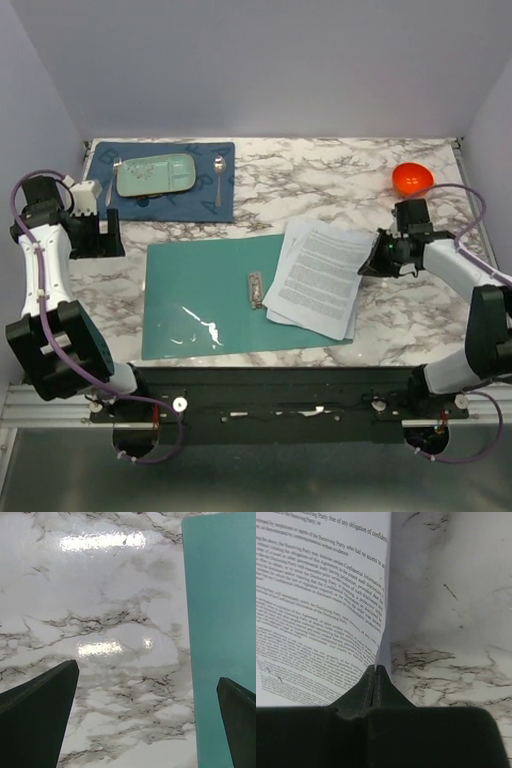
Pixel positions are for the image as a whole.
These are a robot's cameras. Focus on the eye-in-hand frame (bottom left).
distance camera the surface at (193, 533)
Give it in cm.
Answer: roughly 24.6 cm
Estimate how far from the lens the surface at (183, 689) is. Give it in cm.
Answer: roughly 29.4 cm
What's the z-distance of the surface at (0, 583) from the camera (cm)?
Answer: roughly 25.5 cm
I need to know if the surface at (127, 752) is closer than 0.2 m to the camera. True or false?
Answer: false
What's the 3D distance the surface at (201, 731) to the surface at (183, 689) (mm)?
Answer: roughly 64 mm
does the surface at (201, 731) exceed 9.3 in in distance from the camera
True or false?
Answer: true
